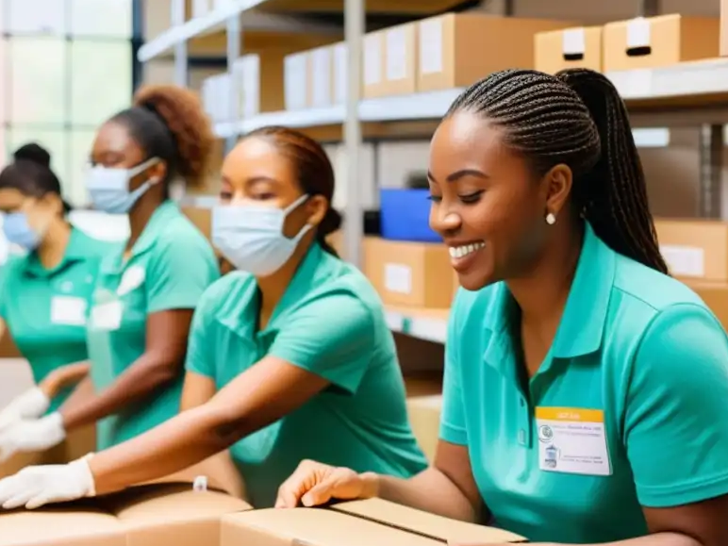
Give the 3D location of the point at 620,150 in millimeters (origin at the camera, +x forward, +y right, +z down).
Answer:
(1484, 307, -147)

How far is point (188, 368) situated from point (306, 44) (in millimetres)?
2859

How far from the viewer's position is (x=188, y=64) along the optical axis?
5.79m

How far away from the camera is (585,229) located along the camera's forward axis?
1.48 metres

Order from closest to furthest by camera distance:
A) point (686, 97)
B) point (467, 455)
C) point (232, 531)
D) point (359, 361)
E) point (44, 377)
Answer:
point (232, 531)
point (467, 455)
point (359, 361)
point (686, 97)
point (44, 377)

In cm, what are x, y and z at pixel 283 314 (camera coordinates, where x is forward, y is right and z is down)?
(208, -13, 7)

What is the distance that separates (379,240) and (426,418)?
658mm

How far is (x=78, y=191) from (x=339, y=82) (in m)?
3.08

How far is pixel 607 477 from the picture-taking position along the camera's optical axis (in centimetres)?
139

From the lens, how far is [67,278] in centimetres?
321

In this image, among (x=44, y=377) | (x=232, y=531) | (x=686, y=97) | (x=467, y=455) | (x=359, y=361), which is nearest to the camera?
(x=232, y=531)

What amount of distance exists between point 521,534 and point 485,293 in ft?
1.02

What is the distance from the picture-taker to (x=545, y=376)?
1455mm

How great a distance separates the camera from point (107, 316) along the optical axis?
2714 millimetres

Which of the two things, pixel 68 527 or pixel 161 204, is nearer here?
pixel 68 527

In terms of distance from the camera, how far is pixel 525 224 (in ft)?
4.59

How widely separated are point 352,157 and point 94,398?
112 centimetres

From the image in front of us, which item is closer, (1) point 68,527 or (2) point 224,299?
(1) point 68,527

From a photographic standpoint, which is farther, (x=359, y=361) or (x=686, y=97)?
(x=686, y=97)

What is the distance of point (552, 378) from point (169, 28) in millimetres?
5000

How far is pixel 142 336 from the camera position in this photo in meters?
2.69

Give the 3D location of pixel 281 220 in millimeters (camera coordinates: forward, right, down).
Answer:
(2167, -143, -91)

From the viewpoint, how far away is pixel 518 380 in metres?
1.49
